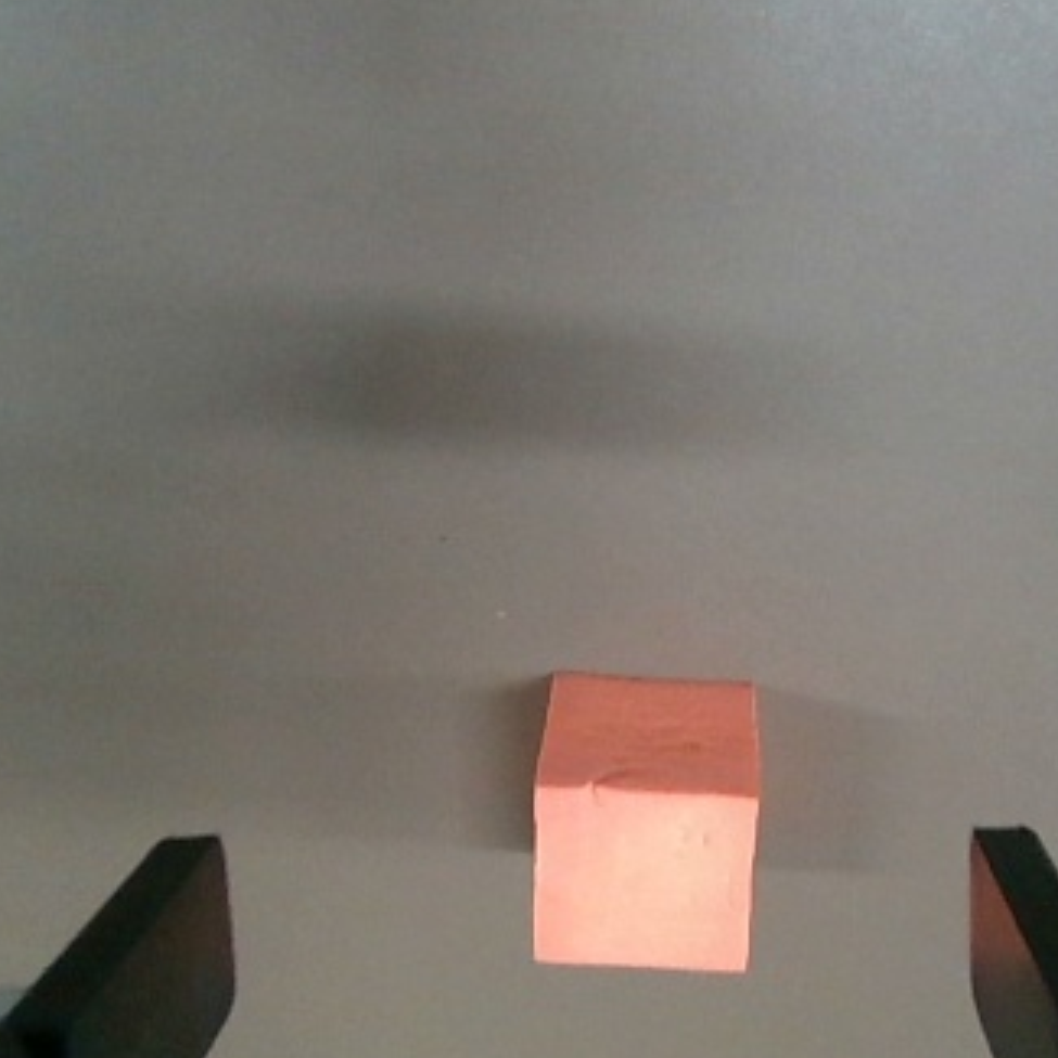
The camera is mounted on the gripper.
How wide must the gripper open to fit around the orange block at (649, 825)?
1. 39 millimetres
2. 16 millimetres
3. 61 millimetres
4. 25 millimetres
3

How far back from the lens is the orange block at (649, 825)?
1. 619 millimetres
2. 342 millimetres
2

